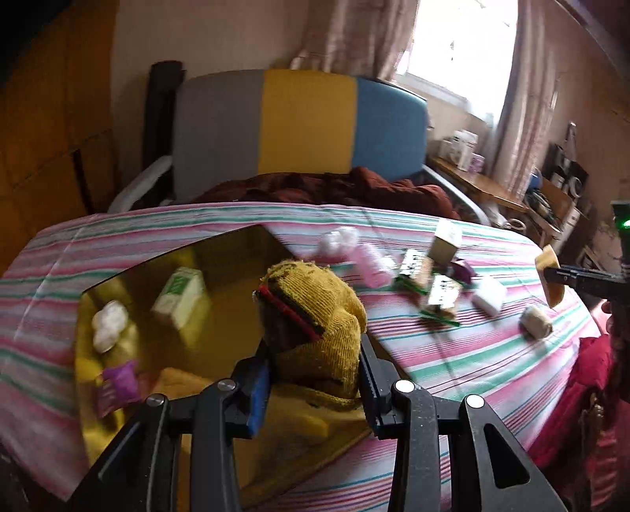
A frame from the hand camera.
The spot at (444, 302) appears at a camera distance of 12 inches.
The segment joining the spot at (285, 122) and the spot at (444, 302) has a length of 34 inches.
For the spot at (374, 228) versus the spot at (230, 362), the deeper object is the spot at (374, 228).
